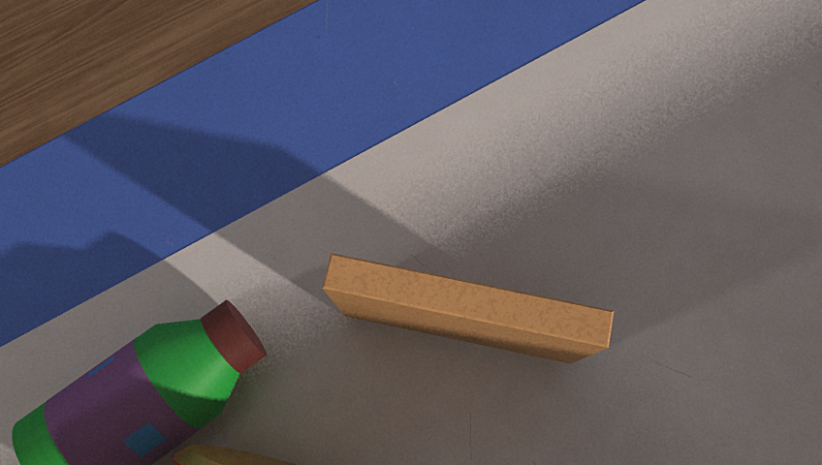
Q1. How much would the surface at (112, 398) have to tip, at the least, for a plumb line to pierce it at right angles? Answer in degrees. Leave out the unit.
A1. 5

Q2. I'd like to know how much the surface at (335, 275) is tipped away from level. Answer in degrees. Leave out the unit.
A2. 0

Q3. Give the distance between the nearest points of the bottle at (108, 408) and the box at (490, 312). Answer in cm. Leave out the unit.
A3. 3.7

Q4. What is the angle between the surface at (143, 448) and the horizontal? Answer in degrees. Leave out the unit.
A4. 54

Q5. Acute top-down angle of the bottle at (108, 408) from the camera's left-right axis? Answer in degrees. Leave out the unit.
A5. 36

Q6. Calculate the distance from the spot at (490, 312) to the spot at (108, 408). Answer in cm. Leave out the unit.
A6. 15.6

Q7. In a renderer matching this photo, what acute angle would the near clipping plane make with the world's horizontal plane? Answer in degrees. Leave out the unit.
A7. 14

